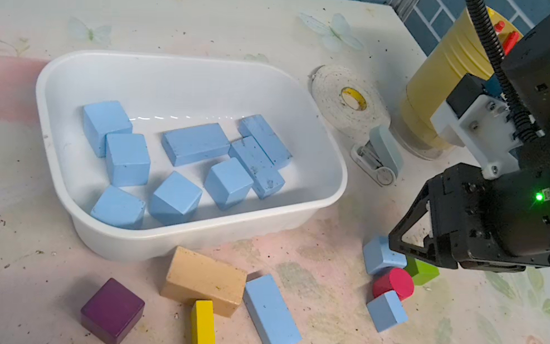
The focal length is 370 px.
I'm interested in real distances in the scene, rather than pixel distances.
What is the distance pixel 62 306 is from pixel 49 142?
0.348 feet

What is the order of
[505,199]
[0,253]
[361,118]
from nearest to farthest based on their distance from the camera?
[505,199] → [0,253] → [361,118]

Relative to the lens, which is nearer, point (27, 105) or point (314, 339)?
point (314, 339)

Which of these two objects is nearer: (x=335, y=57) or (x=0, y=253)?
(x=0, y=253)

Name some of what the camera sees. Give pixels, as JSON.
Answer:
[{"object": "blue cube", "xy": [381, 255]}]

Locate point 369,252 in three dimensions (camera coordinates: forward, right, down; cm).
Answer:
(38.4, 10.0, 8.1)

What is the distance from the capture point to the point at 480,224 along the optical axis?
0.831 ft

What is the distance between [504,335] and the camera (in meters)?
0.412

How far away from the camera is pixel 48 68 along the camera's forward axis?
0.289m

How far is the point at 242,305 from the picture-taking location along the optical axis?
1.015 ft

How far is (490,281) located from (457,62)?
254mm

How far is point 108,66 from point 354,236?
279 mm

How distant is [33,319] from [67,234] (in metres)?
0.063

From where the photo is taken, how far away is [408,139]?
0.522m

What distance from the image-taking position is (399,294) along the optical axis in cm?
34.4

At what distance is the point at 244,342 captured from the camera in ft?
0.959

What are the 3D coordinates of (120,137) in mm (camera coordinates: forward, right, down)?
(319, -127, -24)

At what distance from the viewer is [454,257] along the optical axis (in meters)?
0.248
